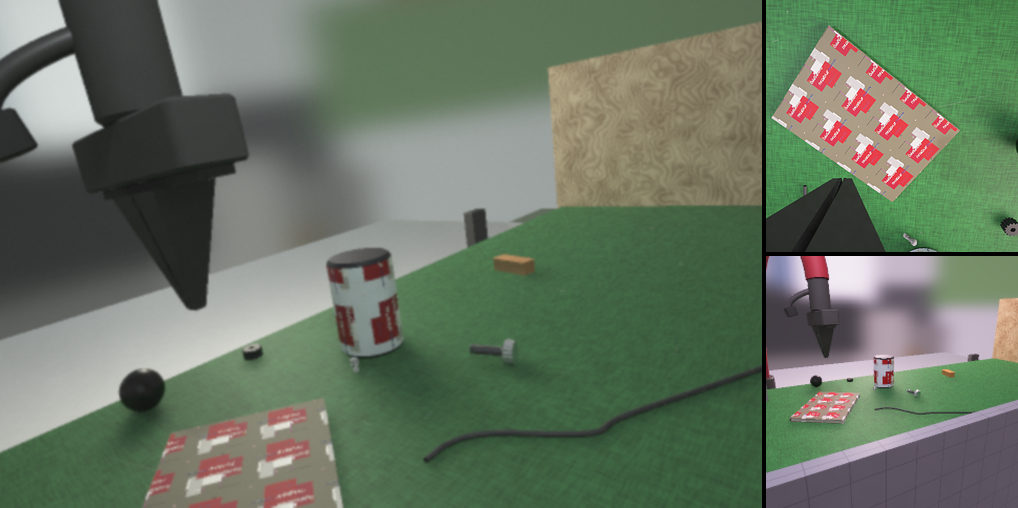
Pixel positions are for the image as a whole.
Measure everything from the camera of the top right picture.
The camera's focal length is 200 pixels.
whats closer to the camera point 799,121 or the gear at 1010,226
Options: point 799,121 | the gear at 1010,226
point 799,121
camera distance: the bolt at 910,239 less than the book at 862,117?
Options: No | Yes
No
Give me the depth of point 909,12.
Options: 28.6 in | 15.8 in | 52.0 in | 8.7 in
8.7 in
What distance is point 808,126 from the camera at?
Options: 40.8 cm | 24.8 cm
24.8 cm
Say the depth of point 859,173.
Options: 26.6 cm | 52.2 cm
26.6 cm
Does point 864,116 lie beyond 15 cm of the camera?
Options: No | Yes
Yes
